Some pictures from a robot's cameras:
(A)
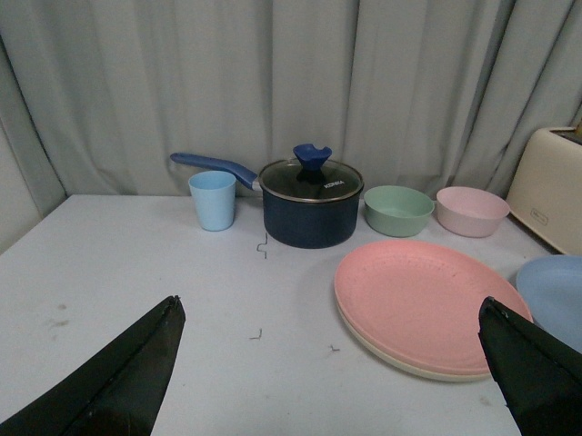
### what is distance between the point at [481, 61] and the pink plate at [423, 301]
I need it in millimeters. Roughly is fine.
around 388 millimeters

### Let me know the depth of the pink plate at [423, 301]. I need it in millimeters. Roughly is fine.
around 462 millimeters

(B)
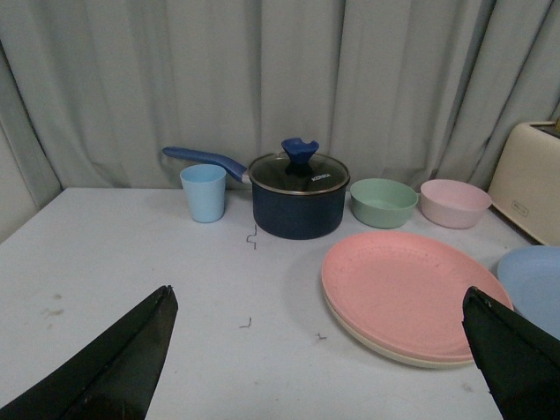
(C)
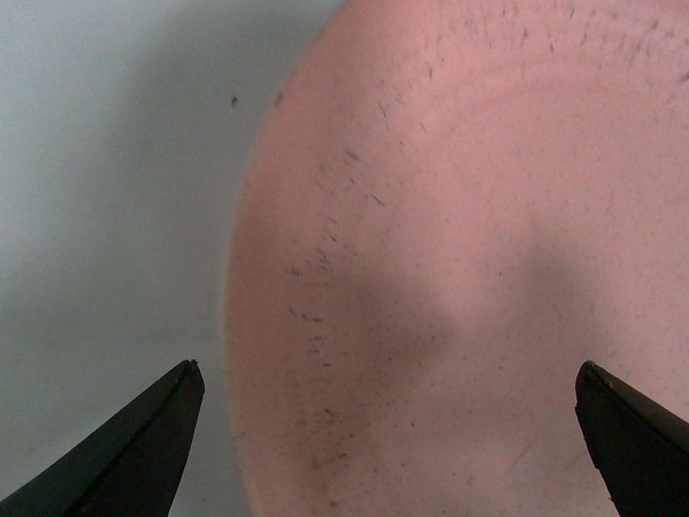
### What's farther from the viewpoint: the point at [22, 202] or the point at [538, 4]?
the point at [538, 4]

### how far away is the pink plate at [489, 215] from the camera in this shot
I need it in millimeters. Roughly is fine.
around 133 millimeters

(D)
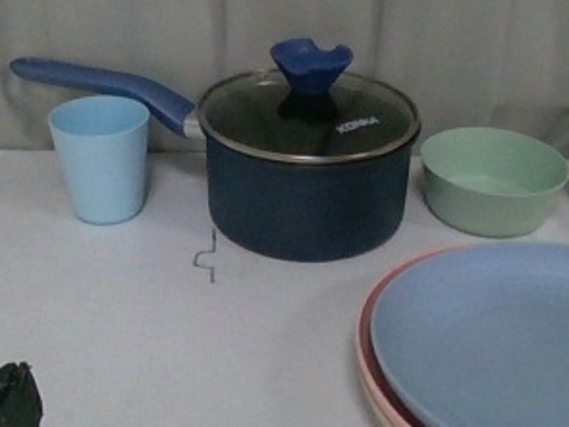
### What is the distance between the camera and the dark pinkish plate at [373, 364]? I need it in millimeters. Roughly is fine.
around 440 millimeters

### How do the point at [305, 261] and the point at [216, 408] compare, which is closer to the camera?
the point at [216, 408]

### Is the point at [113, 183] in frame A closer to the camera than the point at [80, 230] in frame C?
no

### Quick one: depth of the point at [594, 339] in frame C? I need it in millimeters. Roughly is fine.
around 132 millimeters

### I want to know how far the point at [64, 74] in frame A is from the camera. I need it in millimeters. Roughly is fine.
around 567 millimeters

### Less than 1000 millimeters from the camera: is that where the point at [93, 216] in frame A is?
yes

